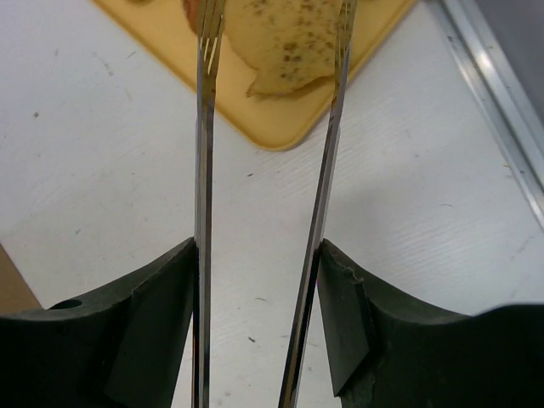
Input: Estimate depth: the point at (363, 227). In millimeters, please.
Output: 290
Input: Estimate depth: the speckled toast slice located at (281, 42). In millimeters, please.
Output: 264
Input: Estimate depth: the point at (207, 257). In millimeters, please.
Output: 342
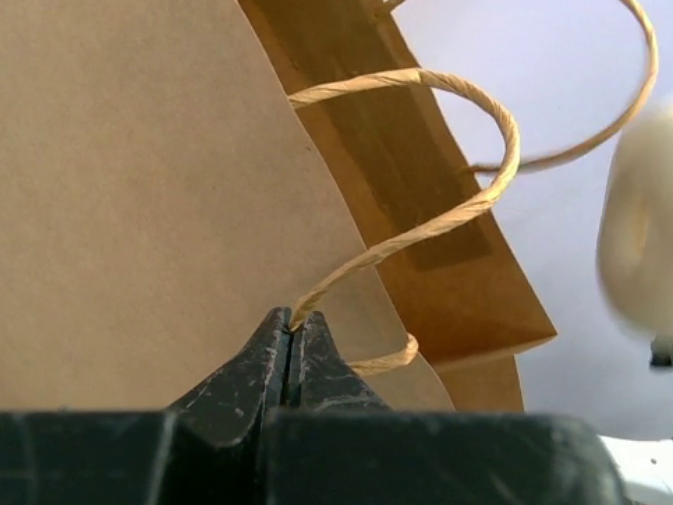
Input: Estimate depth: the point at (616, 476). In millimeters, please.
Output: 34
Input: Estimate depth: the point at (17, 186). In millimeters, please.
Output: 173
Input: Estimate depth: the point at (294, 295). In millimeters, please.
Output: 153
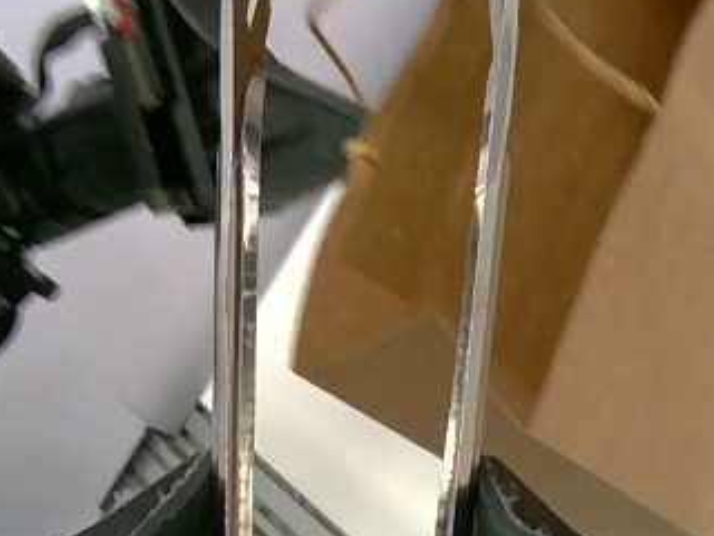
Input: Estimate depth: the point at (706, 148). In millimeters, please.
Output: 242
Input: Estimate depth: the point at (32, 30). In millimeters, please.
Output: 742
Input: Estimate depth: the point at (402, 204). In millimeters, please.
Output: 328
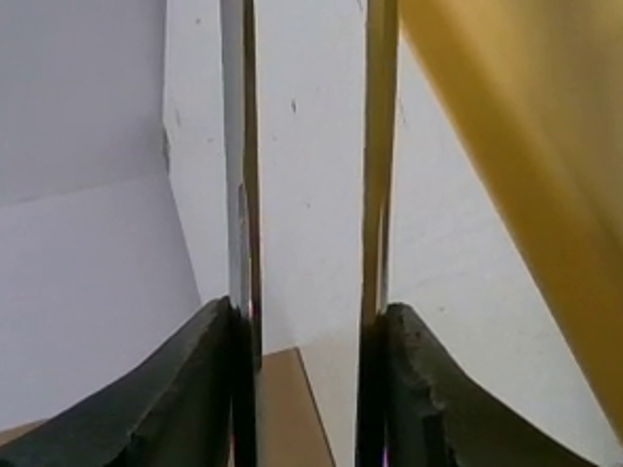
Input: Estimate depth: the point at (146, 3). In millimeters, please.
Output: 711
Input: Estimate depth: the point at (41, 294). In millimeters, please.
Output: 1069
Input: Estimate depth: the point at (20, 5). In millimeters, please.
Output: 660
